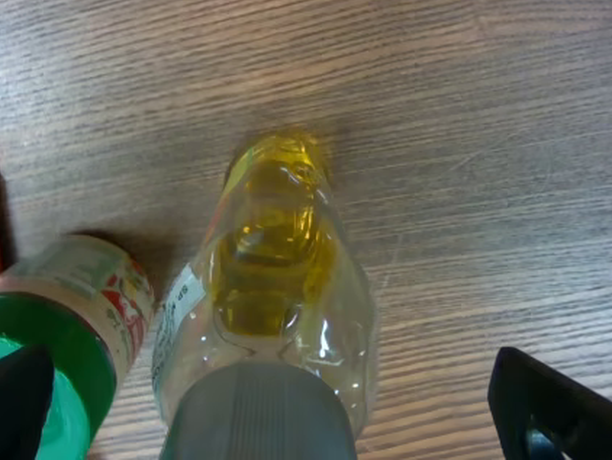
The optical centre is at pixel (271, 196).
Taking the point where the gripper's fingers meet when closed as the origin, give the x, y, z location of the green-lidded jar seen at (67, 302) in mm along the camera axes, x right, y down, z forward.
(-71, 2, 70)

